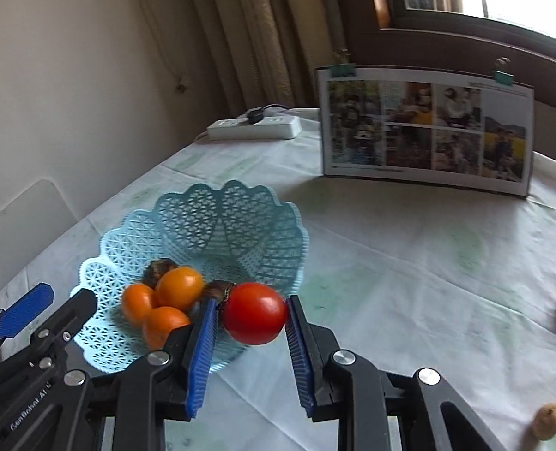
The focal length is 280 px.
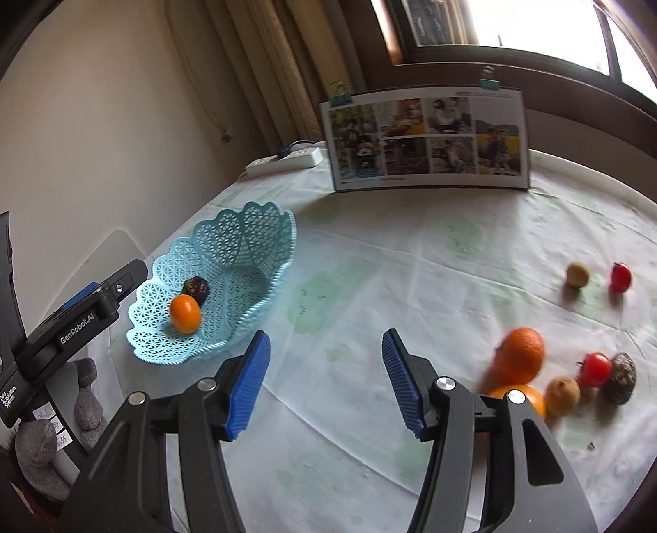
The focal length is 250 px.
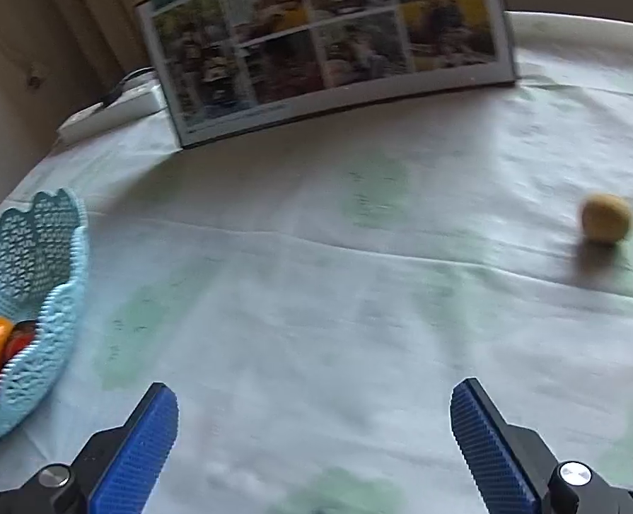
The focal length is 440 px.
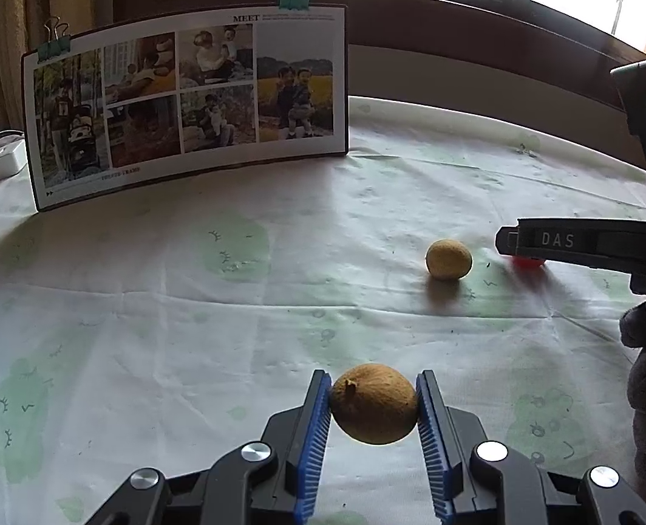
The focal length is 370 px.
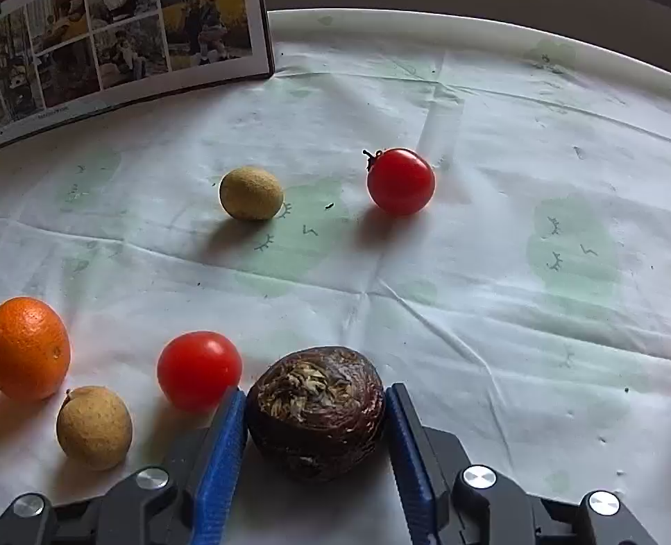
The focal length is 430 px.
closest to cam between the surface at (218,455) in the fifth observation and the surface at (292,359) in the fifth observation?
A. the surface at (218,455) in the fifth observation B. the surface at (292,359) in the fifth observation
A
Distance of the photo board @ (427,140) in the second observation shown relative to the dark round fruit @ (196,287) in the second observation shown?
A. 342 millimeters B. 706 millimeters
A
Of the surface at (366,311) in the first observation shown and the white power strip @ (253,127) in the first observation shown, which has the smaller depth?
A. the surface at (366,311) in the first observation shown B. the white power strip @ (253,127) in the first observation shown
A
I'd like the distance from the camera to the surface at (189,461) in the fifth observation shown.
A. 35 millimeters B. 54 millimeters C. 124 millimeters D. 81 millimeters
D
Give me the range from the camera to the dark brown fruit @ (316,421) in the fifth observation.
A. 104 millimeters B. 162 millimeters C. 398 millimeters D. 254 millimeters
A
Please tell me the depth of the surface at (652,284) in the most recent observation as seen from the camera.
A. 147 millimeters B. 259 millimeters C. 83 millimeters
A
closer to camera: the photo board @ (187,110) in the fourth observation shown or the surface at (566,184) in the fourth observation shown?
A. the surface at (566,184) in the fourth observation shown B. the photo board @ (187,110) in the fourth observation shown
B
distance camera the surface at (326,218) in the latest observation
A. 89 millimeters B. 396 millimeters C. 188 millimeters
C
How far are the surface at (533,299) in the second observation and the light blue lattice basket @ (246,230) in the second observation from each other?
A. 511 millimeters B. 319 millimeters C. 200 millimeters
B
